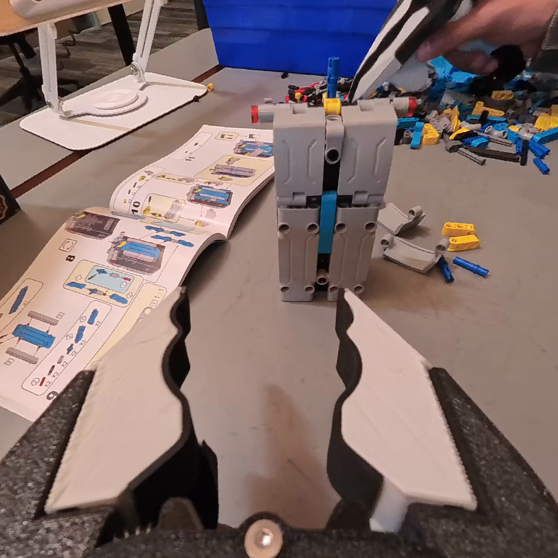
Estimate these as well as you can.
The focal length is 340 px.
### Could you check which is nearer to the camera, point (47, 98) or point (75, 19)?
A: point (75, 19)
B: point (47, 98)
B

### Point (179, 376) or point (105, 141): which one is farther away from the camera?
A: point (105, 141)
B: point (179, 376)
A

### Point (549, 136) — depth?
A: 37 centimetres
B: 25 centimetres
A

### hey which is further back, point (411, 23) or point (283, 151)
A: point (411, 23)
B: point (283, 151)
A

